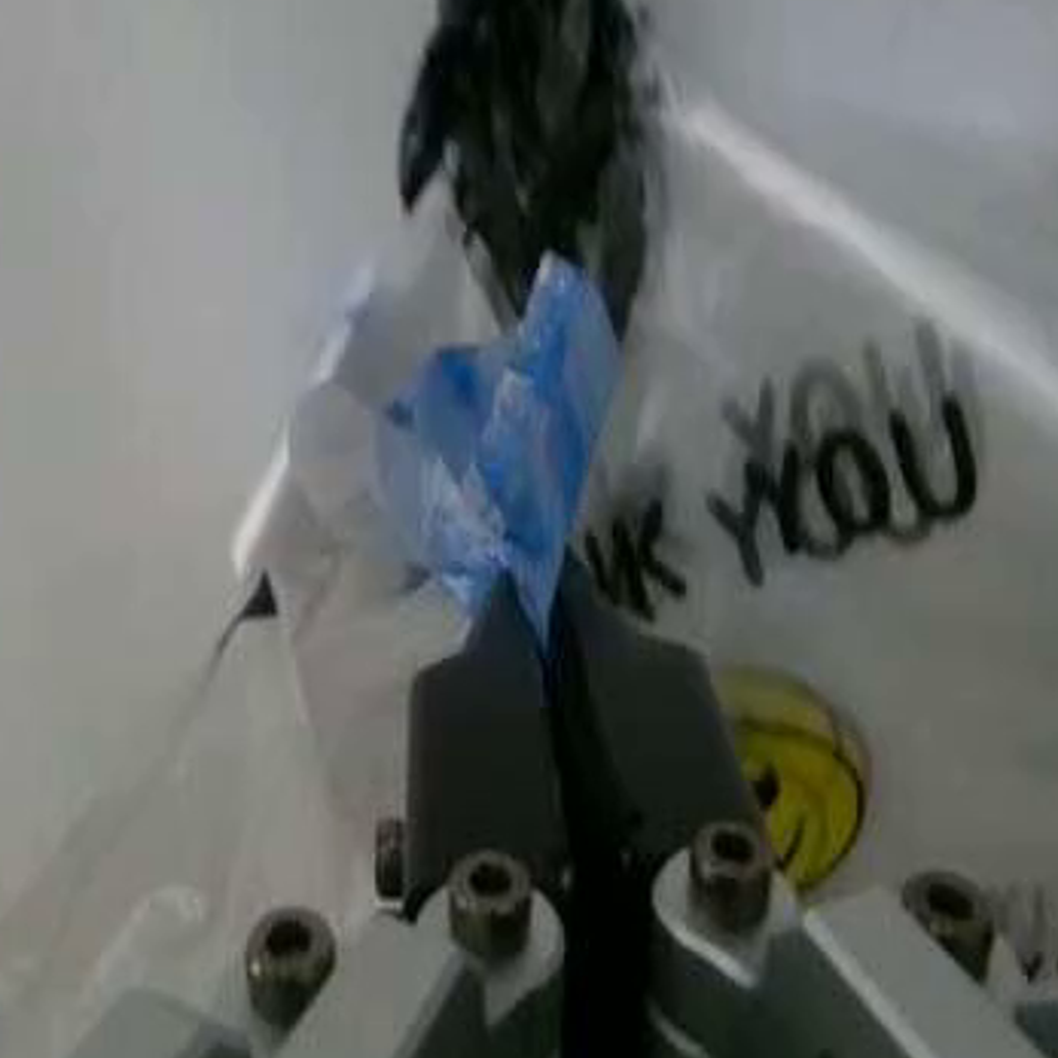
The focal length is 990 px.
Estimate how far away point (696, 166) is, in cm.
33.7
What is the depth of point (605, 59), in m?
0.334
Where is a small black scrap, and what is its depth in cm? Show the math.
Position in the image: (525, 105)
Edge pixels: (411, 101), (649, 109)
Size in pixels = √((649 − 411)² + (109 − 101)²) = 238 px
Physical size ≈ 8.4 cm
Distance = focal length × physical size / size in pixels = 990 × 8.4 / 238 = 34.9 cm
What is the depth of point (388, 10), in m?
0.393
